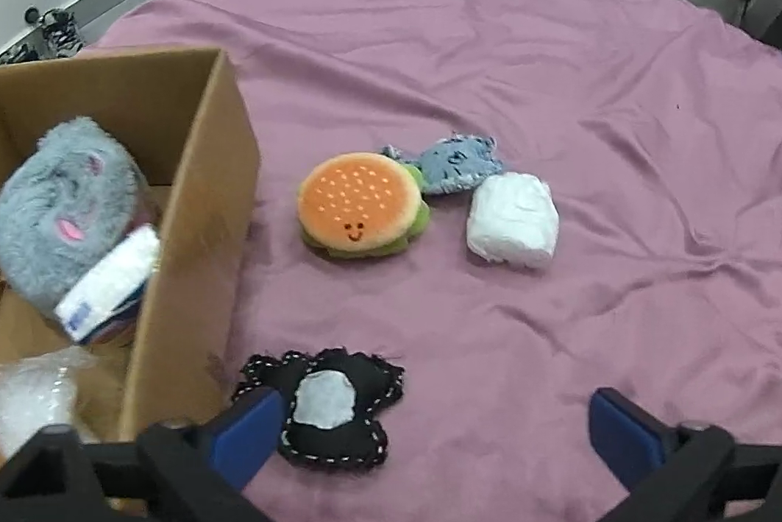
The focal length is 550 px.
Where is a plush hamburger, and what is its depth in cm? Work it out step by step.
Position in the image: (362, 204)
Endpoints: (298, 209), (422, 200)
Apparent span = √((422 - 298)² + (209 - 200)²) = 124 px
Physical span ≈ 6.0 cm
Distance from the camera = focal length × physical span / apparent span = 550 × 6.0 / 124 = 26.6 cm
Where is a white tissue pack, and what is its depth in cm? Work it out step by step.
Position in the image: (513, 224)
Endpoints: (469, 212), (557, 225)
Apparent span = √((557 - 469)² + (225 - 212)²) = 89 px
Physical span ≈ 4.4 cm
Distance from the camera = focal length × physical span / apparent span = 550 × 4.4 / 89 = 27.2 cm
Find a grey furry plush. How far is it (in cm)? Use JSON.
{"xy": [76, 197], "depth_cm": 20.1}
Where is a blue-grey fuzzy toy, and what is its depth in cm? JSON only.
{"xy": [456, 164], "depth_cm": 27.9}
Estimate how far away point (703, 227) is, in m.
0.31
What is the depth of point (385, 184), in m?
0.26
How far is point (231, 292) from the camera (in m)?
0.23
